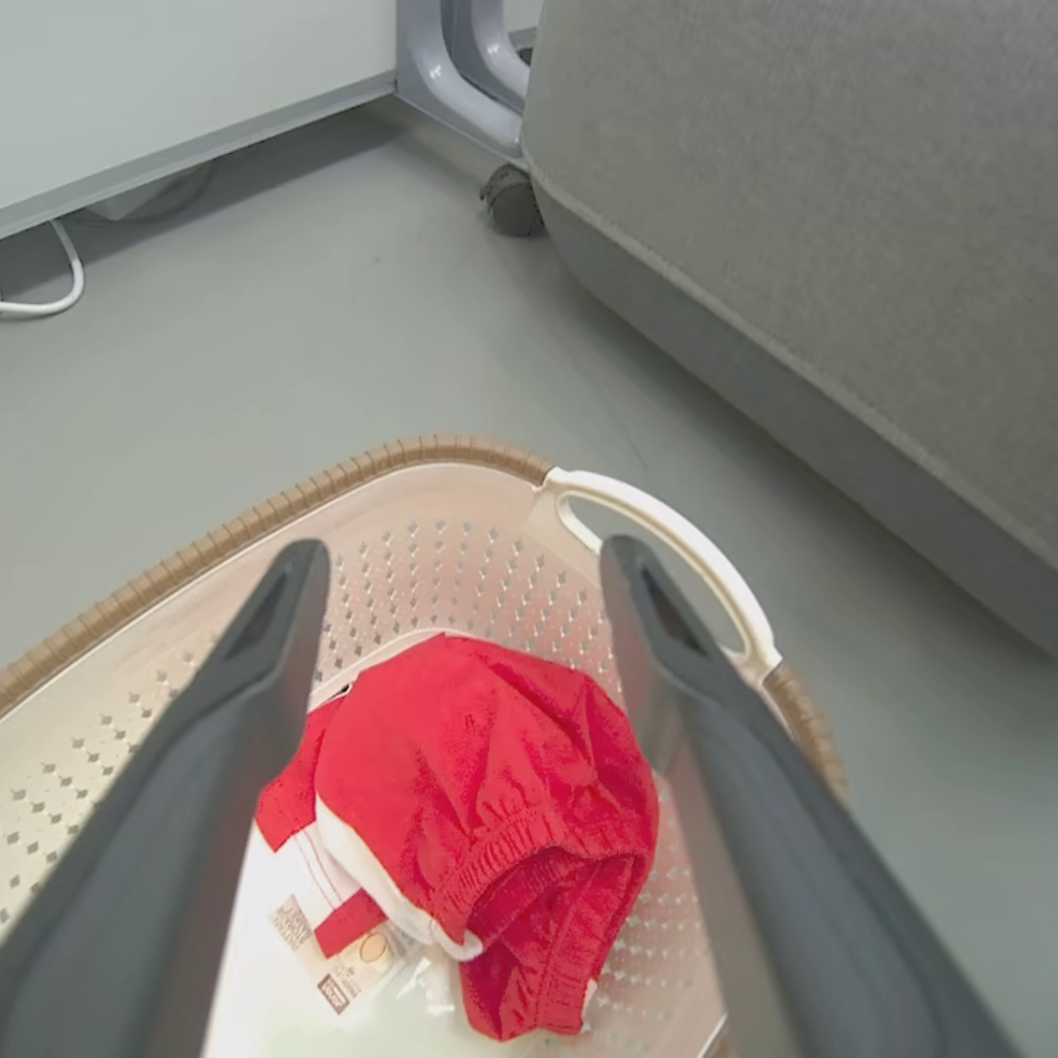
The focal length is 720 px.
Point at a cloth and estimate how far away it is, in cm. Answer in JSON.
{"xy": [468, 781], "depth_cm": 29.4}
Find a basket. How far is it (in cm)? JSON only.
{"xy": [448, 526], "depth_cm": 33.2}
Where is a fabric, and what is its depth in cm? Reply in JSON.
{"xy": [1004, 225], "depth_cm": 28.7}
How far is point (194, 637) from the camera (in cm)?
28.8
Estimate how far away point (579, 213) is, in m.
0.478
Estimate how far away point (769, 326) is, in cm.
40.0
